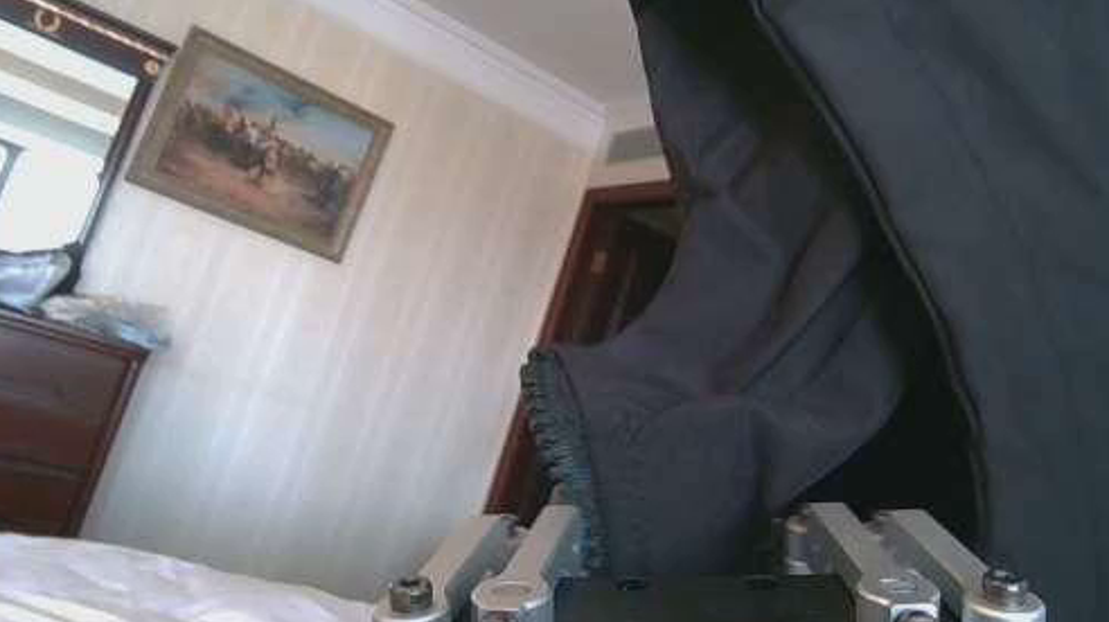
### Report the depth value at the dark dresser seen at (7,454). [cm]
253

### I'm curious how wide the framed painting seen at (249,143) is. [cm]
81

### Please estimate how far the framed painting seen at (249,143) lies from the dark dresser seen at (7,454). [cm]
136

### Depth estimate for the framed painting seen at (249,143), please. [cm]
334

